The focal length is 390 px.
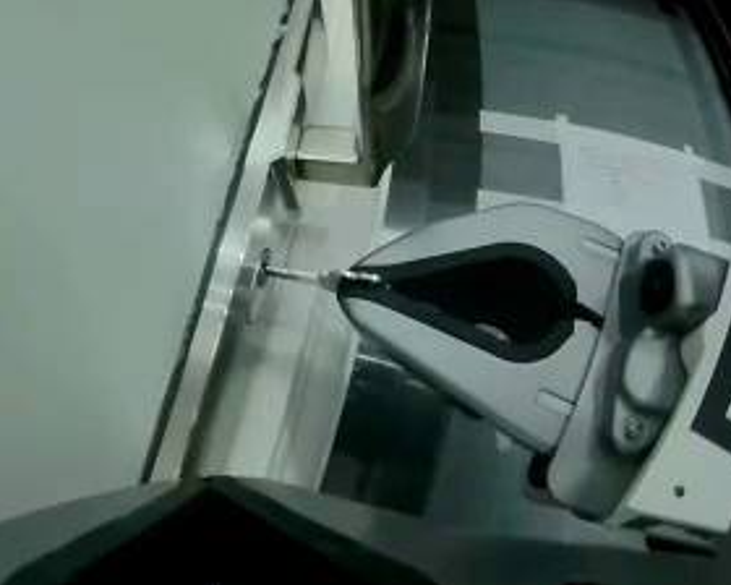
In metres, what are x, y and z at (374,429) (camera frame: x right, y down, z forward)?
(0.021, 0.206, 0.602)

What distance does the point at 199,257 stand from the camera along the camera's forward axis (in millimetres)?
144

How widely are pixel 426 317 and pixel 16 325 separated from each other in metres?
0.138

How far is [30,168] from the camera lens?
57 mm

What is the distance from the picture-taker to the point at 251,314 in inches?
7.08

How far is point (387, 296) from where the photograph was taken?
0.165m

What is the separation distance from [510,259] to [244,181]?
11.6 centimetres

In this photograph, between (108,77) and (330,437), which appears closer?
(108,77)

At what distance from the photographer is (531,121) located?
78.0 cm

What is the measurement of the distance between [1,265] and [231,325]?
0.107 metres

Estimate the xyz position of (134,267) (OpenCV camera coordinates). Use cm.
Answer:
(-6.7, -0.8, 10.2)

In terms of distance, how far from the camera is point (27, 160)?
0.183ft

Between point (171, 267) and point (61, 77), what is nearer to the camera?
point (61, 77)

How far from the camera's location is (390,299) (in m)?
0.165

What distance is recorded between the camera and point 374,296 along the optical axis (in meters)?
0.165

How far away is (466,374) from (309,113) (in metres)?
0.175

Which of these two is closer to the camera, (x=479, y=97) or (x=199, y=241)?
(x=199, y=241)

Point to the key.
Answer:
(306, 278)
